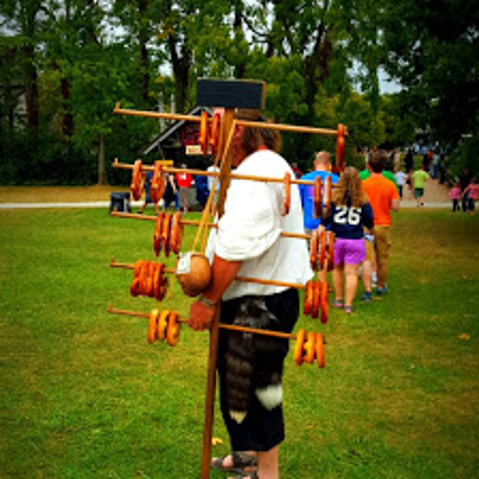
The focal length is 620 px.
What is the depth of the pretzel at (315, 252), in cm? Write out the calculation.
Opposite edges: (315, 230), (314, 270)
Actual size ≈ 22.0 cm
Size in the image = √((315 − 314)² + (270 − 230)²) = 40 px
Distance = focal length × actual size / size in the image = 620 × 22.0 / 40 = 341.0 cm
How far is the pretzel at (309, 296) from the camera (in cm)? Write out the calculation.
Opposite edges: (310, 280), (307, 315)
Actual size ≈ 19.7 cm
Size in the image = √((310 − 307)² + (315 − 280)²) = 35 px
Distance = focal length × actual size / size in the image = 620 × 19.7 / 35 = 349.0 cm
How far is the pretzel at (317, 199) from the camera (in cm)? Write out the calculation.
Opposite edges: (319, 175), (317, 218)
Actual size ≈ 23.4 cm
Size in the image = √((319 − 317)² + (218 − 175)²) = 43 px
Distance = focal length × actual size / size in the image = 620 × 23.4 / 43 = 337.4 cm
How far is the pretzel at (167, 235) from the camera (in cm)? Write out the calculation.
Opposite edges: (167, 213), (167, 257)
Actual size ≈ 24.8 cm
Size in the image = 257 − 213 = 44 px
Distance = focal length × actual size / size in the image = 620 × 24.8 / 44 = 349.5 cm
